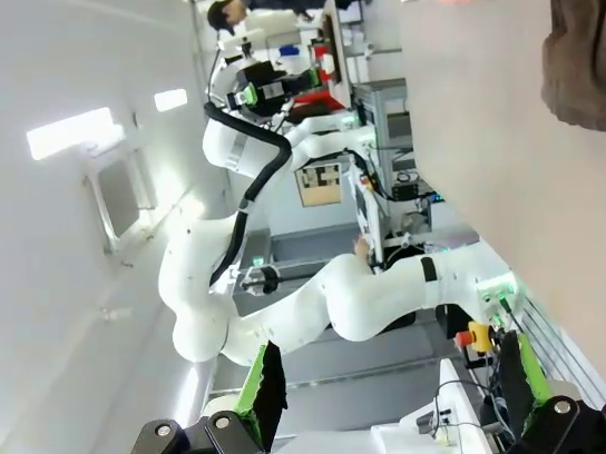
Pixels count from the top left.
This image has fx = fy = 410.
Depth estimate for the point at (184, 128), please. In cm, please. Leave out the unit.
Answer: 479.6
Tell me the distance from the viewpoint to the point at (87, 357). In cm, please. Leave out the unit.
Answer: 218.7
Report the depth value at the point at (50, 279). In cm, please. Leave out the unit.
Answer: 201.6
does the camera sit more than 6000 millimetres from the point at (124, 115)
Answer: No
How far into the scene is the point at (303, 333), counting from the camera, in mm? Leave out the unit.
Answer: 816
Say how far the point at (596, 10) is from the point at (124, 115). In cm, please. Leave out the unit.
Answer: 367.0
